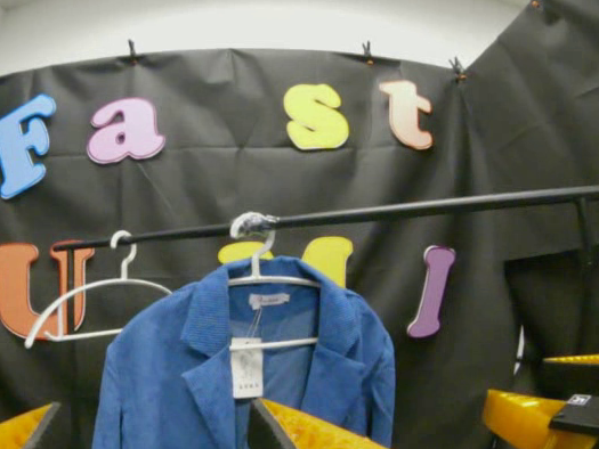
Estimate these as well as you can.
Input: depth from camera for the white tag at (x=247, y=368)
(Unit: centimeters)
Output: 42.3
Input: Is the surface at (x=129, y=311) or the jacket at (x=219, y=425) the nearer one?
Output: jacket at (x=219, y=425)
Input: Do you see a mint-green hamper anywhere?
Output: No.
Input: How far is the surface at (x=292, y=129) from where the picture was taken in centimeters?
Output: 95.9
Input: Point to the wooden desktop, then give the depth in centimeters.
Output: Can't see any wooden desktop.
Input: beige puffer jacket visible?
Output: No.
